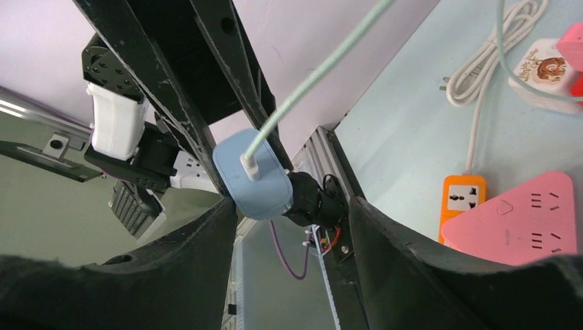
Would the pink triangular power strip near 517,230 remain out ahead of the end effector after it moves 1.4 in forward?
yes
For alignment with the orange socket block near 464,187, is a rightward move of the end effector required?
yes
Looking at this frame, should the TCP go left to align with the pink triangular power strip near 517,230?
no
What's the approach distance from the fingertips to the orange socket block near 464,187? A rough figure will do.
14 cm
